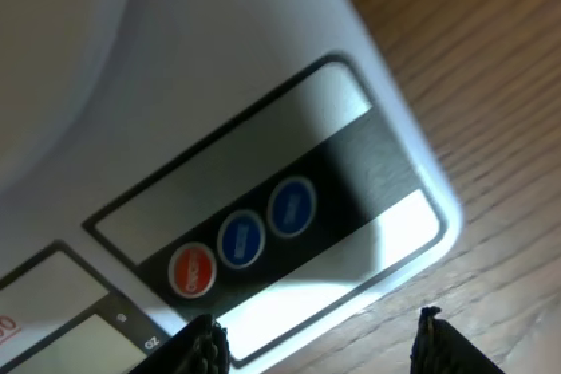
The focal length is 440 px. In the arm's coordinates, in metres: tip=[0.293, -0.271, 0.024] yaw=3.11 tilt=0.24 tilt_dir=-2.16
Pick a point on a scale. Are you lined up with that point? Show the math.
Scale: at (233, 196)
Spot straight below the gripper: (312, 304)
Offset right in the picture ≈ -0.019 m
Offset up in the picture ≈ 0.030 m
Picture right, in the arm's axes = (cos(yaw), sin(yaw)) = (cos(3.11), sin(3.11)) = (-1.000, 0.032)
Picture up, in the arm's axes = (-sin(yaw), cos(yaw)) = (-0.032, -1.000)
Move = offset right × picture right + offset up × picture up = -0.019 × (-1.000, 0.032) + 0.030 × (-0.032, -1.000) = (0.018, -0.031) m
New position = tip + move = (0.293, -0.271) + (0.018, -0.031) = (0.311, -0.302) m
Length of the move = √(0.018² + (-0.031)²) = 0.036 m
Lined up (within 0.02 m)? 0.036 ≥ 0.02, so no
